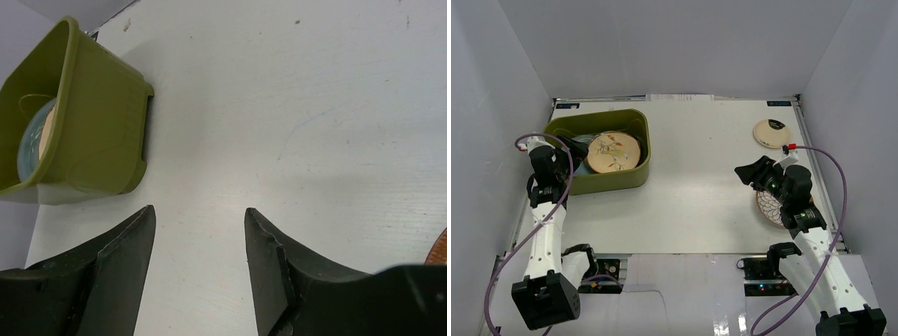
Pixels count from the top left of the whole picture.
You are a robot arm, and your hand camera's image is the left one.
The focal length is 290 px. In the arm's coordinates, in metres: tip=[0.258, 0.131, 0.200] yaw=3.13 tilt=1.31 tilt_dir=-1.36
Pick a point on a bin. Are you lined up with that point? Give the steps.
Bin: pixel (86, 126)
Where the gripper would land if lowered vertically: (325, 247)
Offset right in the picture ≈ -0.266 m
Offset up in the picture ≈ 0.174 m
Picture right, in the arm's axes = (cos(yaw), sin(yaw)) = (cos(3.13), sin(3.13)) = (-1.000, 0.012)
Picture up, in the arm's axes = (-sin(yaw), cos(yaw)) = (-0.012, -1.000)
Move = offset right × picture right + offset up × picture up = -0.266 × (-1.000, 0.012) + 0.174 × (-0.012, -1.000) = (0.264, -0.177) m
Target = tip + move = (0.258, 0.131) + (0.264, -0.177) = (0.522, -0.046) m
Length of the move = √(0.264² + (-0.177)²) = 0.318 m
Lined up (within 0.02 m)? 0.318 ≥ 0.02, so no
